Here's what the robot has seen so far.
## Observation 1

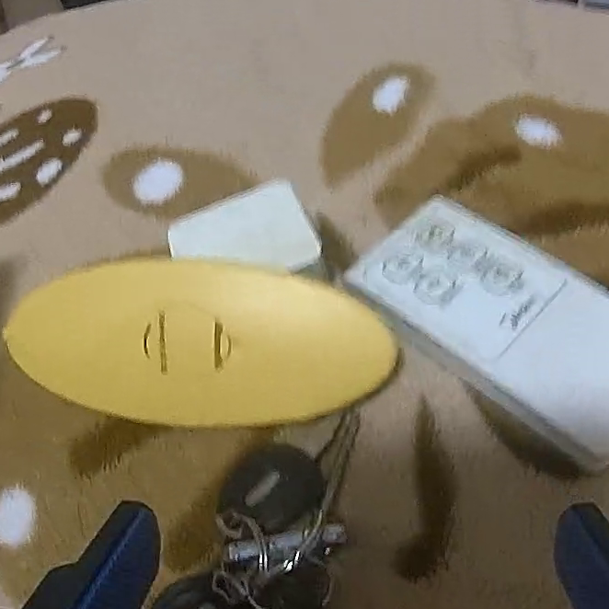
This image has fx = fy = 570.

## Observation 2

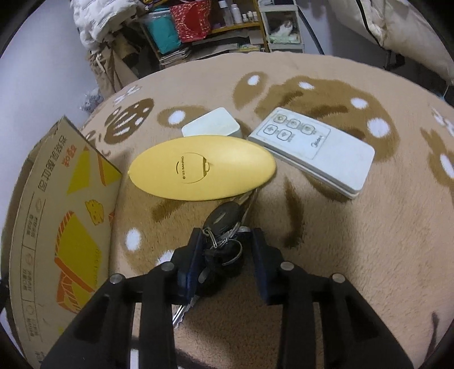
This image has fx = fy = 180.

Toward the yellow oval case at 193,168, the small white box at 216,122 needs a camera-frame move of 18 millimetres to the left, 46 millimetres down and 17 millimetres back.
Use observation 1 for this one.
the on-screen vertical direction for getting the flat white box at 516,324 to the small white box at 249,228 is up
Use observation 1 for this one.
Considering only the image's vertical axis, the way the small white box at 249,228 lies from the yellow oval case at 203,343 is up.
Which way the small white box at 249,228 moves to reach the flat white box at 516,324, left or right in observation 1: right.
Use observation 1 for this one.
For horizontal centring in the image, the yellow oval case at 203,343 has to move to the right.
